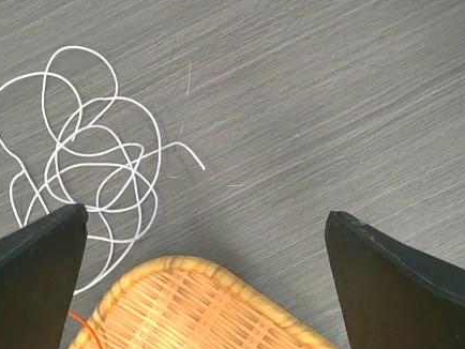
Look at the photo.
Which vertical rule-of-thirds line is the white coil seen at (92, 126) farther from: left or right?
Right
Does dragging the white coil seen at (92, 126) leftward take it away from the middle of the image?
Yes
